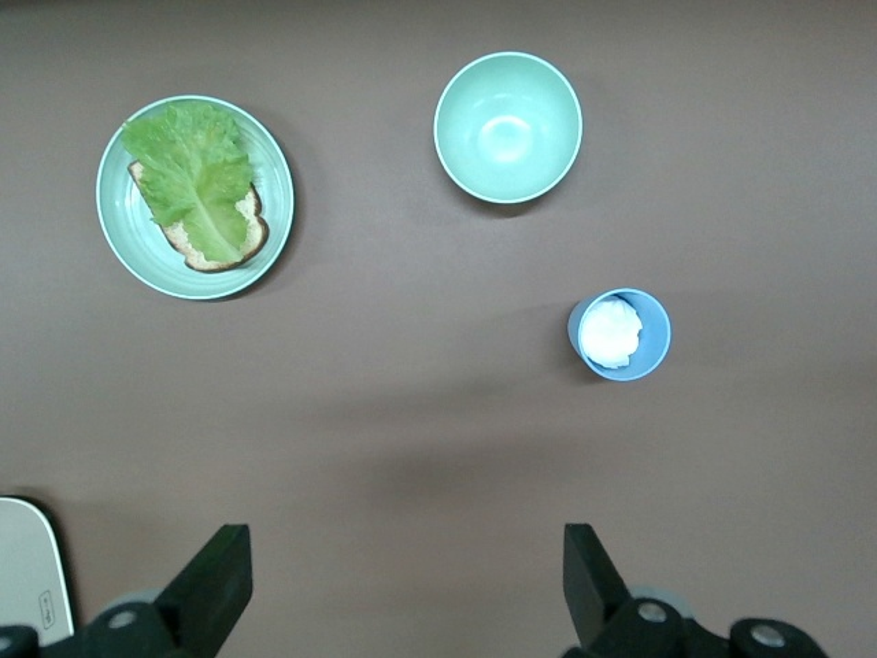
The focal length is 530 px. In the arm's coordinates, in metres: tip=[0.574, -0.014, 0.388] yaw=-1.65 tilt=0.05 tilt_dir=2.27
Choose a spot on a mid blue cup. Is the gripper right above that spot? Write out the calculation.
Mid blue cup: at (655, 335)
Spot straight below the gripper: (447, 347)
Gap right in the image ≈ 0.190 m
Gap up in the image ≈ 0.019 m
Image right, in the arm's axes = (cos(yaw), sin(yaw)) = (cos(-1.65), sin(-1.65)) = (-0.079, -0.997)
Image up, in the arm's axes = (-sin(yaw), cos(yaw)) = (0.997, -0.079)
Move = gap right × image right + gap up × image up = 0.190 × (-0.079, -0.997) + 0.019 × (0.997, -0.079) = (0.004, -0.191) m
New position = tip + move = (0.574, -0.014) + (0.004, -0.191) = (0.578, -0.205) m
Length of the move = √(0.004² + (-0.191)²) = 0.191 m
Lined up (within 0.02 m)? 0.191 ≥ 0.02, so no
